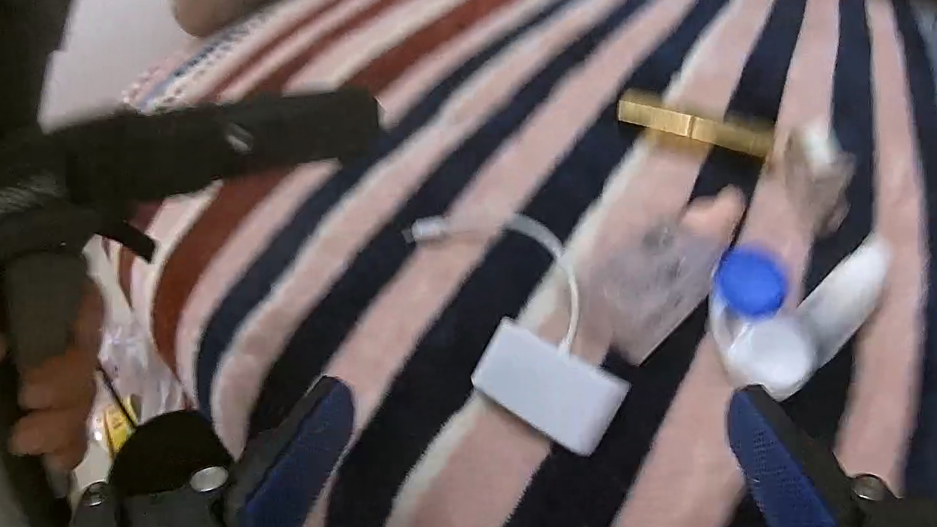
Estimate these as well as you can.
Operator: Out of the gold bar and the blue-capped bottle, which one is the farther away?
Robot: the gold bar
Operator: How wide is the white adapter box, so I know how far to open the claw?
Robot: 3.0 centimetres
Operator: What is the direct line distance between the gold bar located at (695,130) and the blue-capped bottle located at (752,299)?
Robot: 10.6 centimetres
Operator: From the white adapter box located at (548,395), how far is the white tube located at (850,295)?
Robot: 12.2 centimetres
